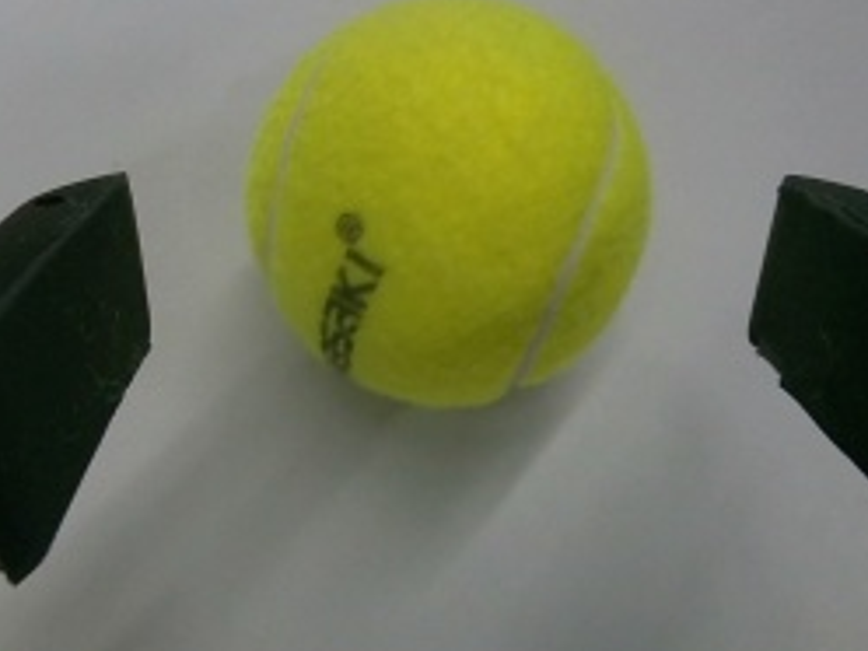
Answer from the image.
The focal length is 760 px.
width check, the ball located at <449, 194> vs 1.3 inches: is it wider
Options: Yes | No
Yes
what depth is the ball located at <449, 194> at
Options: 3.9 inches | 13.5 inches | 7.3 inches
3.9 inches
